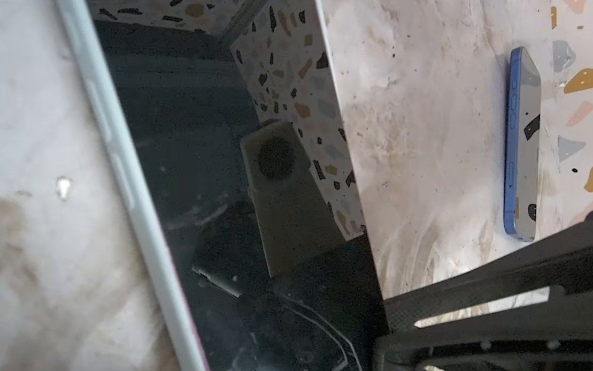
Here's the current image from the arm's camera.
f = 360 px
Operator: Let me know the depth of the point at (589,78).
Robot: I'd estimate 0.555 metres.
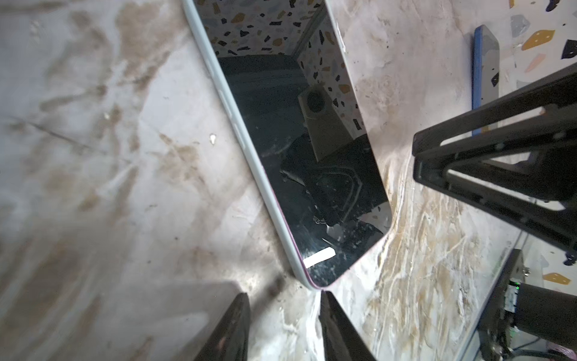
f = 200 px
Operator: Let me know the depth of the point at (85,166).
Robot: I'd estimate 0.069 metres.
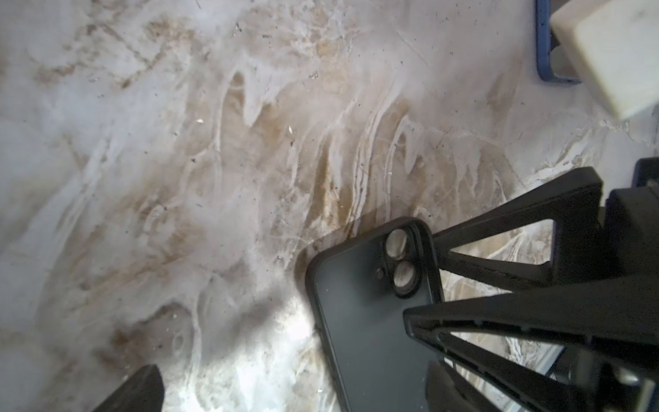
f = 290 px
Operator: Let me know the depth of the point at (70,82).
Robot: I'd estimate 0.092 metres.
